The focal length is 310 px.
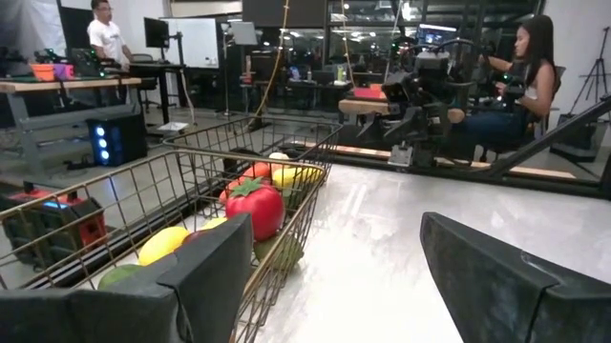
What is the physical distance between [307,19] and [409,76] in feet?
14.68

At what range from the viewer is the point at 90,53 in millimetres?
3552

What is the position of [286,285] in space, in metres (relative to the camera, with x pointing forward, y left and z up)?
(0.355, 0.025, -0.128)

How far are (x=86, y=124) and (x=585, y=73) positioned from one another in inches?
236.79

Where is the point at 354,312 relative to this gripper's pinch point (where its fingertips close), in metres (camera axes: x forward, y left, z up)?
(0.211, -0.038, -0.124)

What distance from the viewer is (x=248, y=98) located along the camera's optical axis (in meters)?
5.32

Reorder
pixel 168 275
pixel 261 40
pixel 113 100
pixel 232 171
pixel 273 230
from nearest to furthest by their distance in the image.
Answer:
1. pixel 168 275
2. pixel 273 230
3. pixel 232 171
4. pixel 113 100
5. pixel 261 40

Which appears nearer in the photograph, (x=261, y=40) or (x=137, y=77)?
(x=137, y=77)

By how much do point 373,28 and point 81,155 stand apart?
13.389ft

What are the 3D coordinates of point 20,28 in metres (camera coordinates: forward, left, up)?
(3.447, 3.235, 1.646)

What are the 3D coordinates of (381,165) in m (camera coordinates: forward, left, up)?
(0.759, -0.179, 0.022)

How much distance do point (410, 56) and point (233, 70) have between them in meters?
5.02

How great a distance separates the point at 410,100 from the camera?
568 mm

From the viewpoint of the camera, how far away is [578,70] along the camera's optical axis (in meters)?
3.86

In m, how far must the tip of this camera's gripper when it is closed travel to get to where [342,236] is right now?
0.36

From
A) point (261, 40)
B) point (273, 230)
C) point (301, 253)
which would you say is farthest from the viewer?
point (261, 40)

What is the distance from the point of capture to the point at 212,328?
0.237ft

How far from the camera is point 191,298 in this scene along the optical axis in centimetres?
6.2

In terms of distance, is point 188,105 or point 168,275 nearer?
point 168,275

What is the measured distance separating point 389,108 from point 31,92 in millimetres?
3675

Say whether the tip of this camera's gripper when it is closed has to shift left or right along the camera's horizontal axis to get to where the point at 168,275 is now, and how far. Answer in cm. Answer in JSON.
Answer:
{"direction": "left", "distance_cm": 3.9}

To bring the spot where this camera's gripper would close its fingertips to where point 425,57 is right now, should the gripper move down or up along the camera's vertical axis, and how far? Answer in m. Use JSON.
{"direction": "up", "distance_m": 0.234}

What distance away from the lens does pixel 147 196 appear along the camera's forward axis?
2.65 metres

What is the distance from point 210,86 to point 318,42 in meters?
2.05

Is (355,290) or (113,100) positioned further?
(113,100)

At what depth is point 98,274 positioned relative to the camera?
353 mm

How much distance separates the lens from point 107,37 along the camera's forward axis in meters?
3.68
